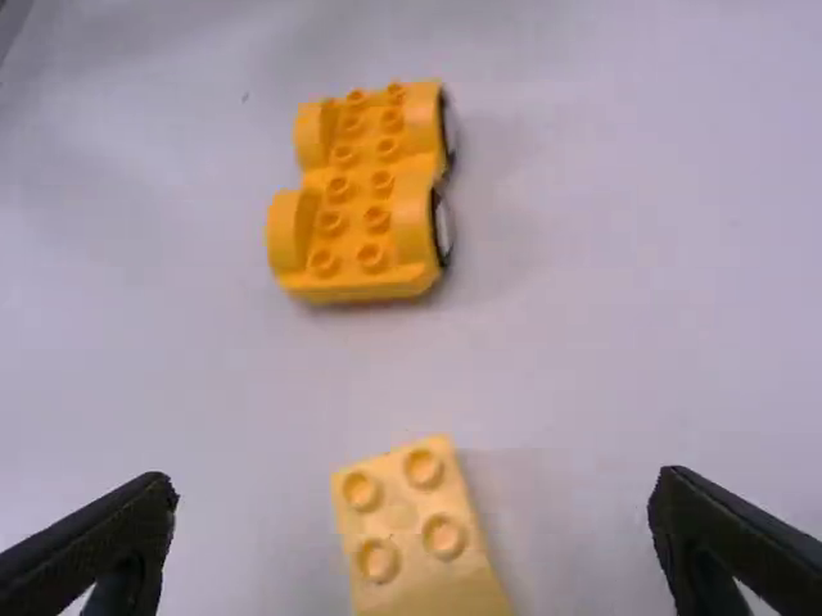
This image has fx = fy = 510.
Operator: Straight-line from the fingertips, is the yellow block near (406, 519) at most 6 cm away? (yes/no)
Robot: yes
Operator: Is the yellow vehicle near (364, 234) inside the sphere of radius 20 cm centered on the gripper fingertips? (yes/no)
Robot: yes
